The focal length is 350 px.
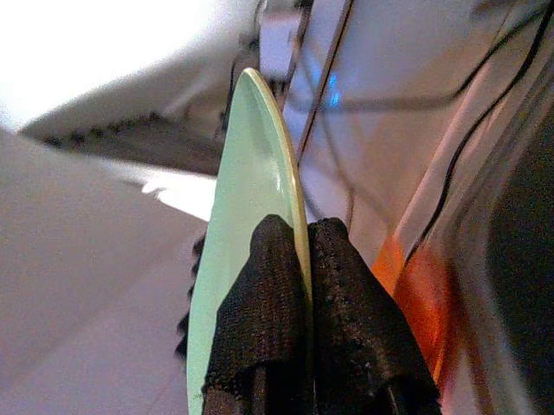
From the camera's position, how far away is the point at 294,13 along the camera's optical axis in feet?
1.28

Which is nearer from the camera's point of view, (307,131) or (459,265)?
(459,265)

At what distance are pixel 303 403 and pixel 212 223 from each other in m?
0.19

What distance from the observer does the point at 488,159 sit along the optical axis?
356 millimetres

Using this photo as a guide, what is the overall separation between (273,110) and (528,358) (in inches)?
9.08

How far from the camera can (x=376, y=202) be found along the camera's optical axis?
481 millimetres

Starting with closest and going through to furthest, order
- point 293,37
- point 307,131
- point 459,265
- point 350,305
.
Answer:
point 350,305 < point 459,265 < point 293,37 < point 307,131

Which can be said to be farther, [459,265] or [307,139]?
[307,139]

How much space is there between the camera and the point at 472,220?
0.35 metres

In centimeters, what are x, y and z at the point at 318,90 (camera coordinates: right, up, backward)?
(5.1, 14.3, -43.0)

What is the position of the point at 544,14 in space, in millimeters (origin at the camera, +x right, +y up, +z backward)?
(256, 184, -331)

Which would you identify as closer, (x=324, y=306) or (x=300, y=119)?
(x=324, y=306)

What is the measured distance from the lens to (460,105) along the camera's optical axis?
0.40 meters

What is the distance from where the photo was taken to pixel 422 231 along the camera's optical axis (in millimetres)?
460

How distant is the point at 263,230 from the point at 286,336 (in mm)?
31

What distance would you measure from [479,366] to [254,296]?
0.24 metres

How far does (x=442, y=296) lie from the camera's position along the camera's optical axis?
30.9 centimetres

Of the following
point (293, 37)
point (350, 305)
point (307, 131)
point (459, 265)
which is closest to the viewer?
point (350, 305)

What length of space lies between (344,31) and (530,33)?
0.19 meters

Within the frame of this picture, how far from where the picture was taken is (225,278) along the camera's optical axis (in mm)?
217

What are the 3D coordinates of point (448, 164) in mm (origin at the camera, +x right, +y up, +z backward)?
(211, 50, -424)

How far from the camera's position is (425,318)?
0.997ft

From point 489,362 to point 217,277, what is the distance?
18.7cm
